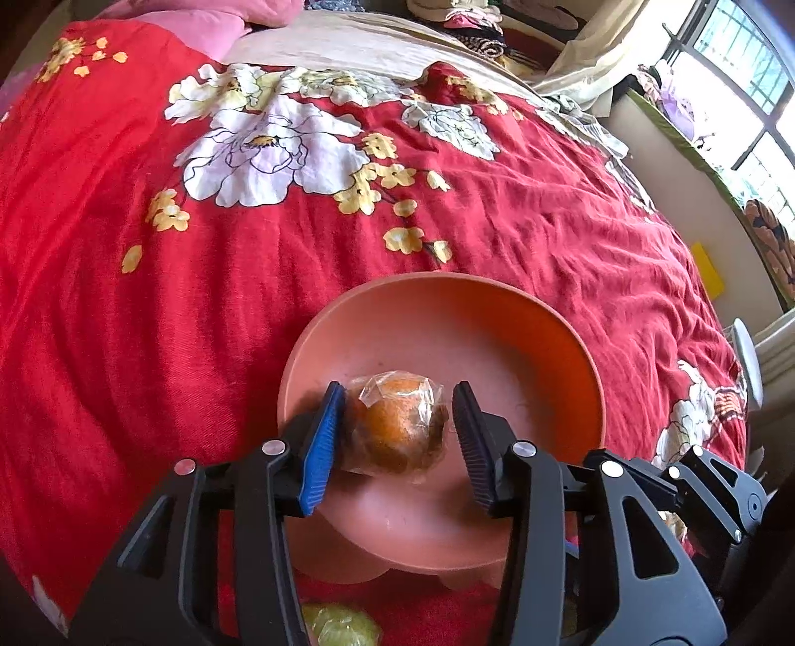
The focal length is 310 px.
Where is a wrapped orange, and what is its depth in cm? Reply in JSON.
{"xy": [398, 428], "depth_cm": 9.8}
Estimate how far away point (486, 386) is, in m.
0.15
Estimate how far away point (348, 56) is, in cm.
39.6
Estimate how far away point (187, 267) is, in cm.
12.4
